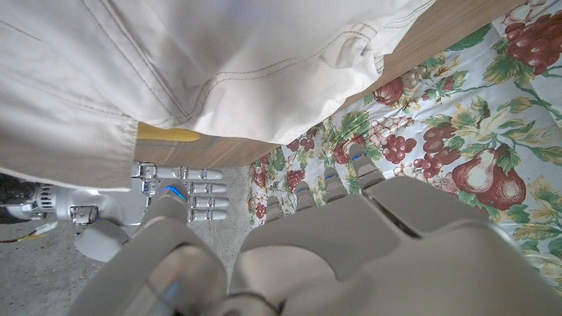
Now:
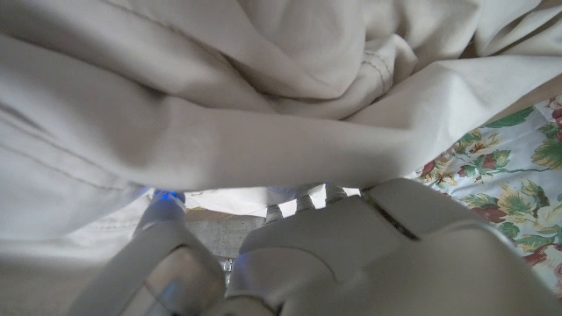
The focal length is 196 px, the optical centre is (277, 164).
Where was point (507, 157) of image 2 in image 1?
[464, 77]
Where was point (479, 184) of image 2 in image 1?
[438, 106]
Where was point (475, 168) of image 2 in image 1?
[436, 91]
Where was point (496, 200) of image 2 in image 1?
[450, 118]
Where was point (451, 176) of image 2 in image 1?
[416, 101]
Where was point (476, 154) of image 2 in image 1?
[438, 78]
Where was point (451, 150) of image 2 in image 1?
[418, 77]
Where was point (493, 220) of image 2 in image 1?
[446, 137]
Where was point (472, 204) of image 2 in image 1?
[431, 124]
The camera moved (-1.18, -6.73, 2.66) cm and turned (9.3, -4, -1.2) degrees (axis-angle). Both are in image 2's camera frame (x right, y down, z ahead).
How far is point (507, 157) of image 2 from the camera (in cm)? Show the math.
Same point in image 1: (464, 77)
Lens distortion: small, but non-square pixels can throw off triangulation
Depth by eye ≈ 31.1 cm
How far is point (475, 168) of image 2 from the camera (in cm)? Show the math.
Same point in image 1: (436, 91)
Lens distortion: small, but non-square pixels can throw off triangulation
Depth by eye ≈ 33.8 cm
